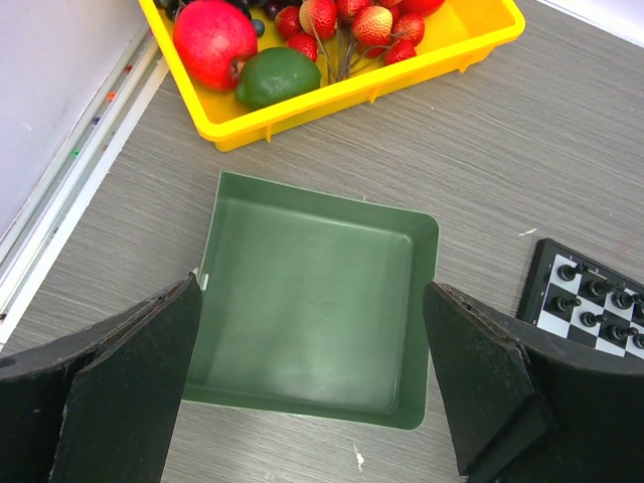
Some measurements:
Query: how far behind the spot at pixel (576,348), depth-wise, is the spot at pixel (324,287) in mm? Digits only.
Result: 294
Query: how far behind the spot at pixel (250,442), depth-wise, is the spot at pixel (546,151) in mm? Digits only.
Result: 122
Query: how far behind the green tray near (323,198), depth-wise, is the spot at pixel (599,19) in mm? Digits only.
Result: 172
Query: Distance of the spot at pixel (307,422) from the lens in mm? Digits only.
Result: 346
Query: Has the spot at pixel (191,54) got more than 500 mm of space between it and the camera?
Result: No.
